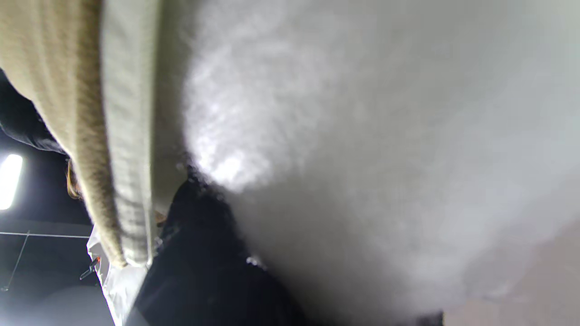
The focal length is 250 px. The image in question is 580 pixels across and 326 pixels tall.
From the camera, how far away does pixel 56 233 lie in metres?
2.812

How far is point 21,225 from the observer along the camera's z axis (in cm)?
254.5

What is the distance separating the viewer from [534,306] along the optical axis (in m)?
0.343

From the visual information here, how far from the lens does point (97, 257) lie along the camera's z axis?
106.6cm

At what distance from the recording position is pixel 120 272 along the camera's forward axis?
932 millimetres

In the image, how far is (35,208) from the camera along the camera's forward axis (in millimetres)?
2688

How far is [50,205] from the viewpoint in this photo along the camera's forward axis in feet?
9.223

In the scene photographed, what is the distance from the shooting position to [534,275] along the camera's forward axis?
0.351 m

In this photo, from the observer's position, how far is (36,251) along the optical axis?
2708mm
